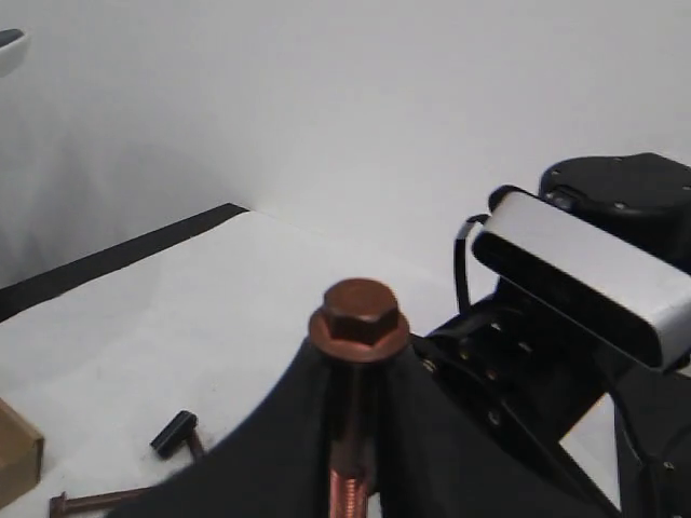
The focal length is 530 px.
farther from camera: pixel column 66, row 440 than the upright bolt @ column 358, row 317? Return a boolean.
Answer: True
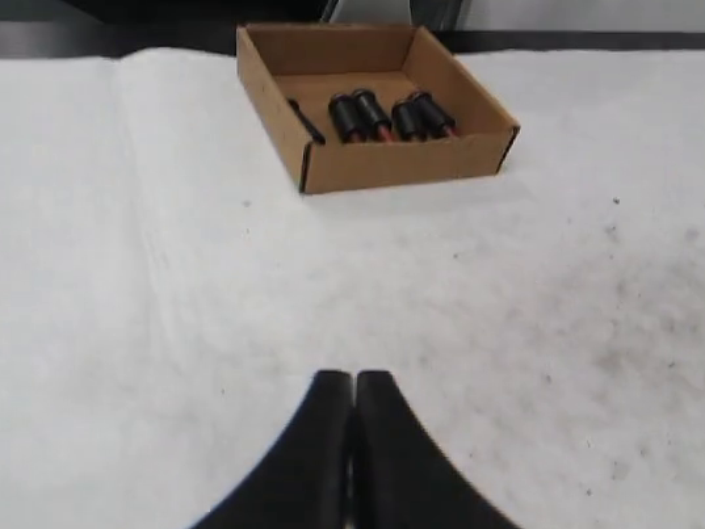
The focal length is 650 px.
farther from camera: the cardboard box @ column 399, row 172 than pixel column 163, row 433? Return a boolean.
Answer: True
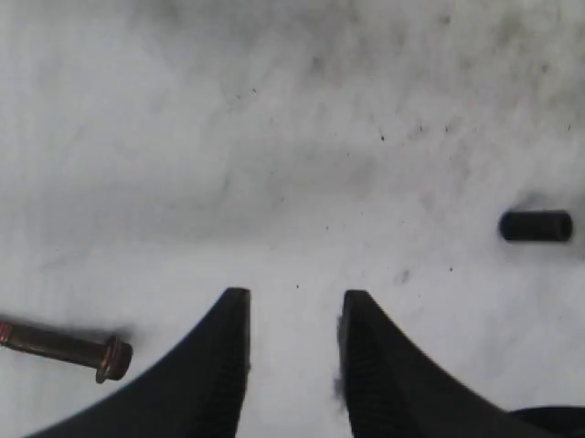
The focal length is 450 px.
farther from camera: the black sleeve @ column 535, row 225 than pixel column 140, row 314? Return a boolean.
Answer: True
